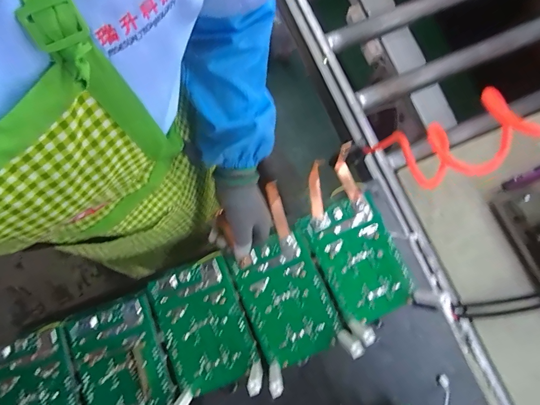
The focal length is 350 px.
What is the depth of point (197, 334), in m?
0.481
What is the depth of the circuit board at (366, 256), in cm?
50.4
